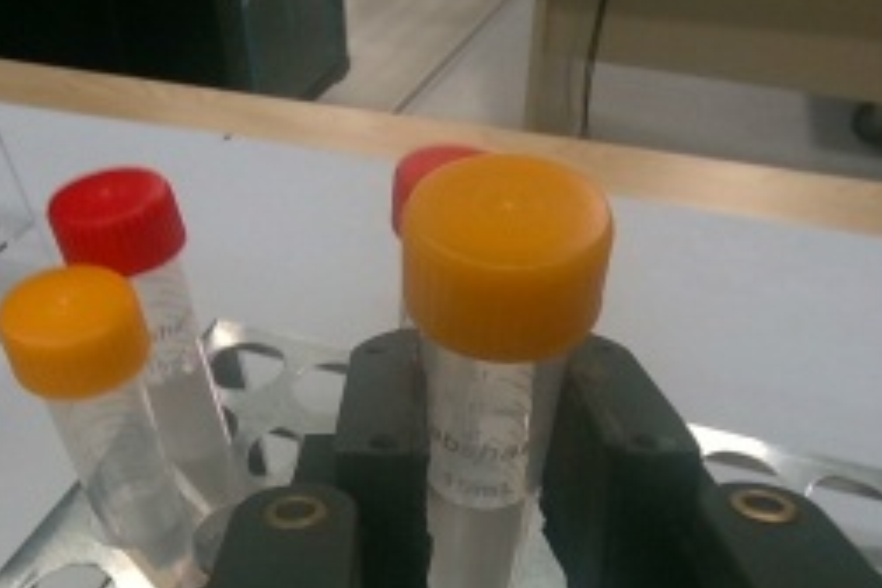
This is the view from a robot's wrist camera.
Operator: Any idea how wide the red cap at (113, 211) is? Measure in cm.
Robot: 2.0 cm
